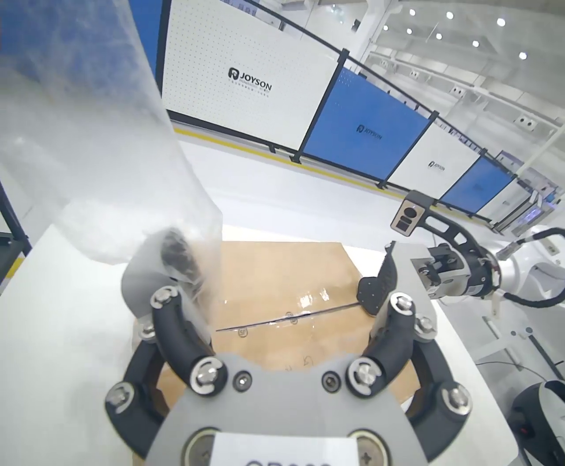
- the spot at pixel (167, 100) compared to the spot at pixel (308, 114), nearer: The spot at pixel (167, 100)
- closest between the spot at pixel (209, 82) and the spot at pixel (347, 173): The spot at pixel (209, 82)
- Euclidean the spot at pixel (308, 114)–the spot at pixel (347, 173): 1.12 m
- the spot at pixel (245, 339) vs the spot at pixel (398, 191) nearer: The spot at pixel (245, 339)
